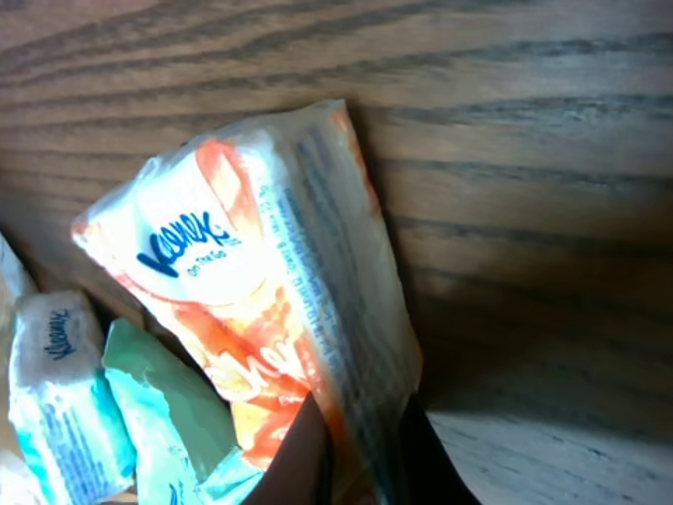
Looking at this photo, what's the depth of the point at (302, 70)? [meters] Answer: 0.080 m
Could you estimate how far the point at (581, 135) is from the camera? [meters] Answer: 0.058 m
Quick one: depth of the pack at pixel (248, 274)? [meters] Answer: 0.083 m
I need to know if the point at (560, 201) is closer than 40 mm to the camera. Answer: no
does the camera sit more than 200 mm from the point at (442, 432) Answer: no
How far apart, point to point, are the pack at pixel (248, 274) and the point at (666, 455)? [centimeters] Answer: 7.7 cm
